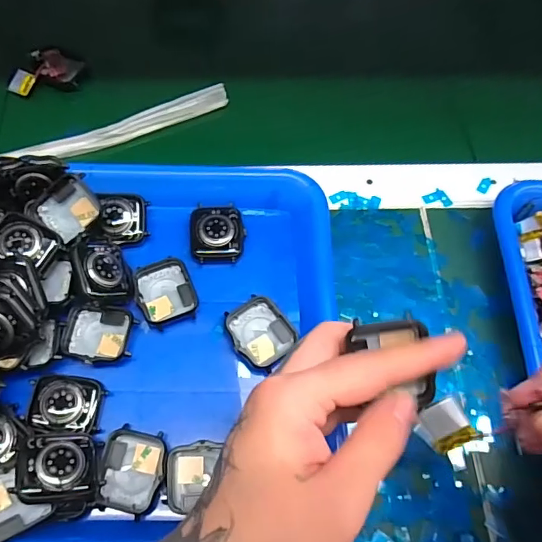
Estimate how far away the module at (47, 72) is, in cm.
39.6
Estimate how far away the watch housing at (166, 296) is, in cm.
31.7
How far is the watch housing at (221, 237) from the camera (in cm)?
33.2
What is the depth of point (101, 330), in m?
0.298
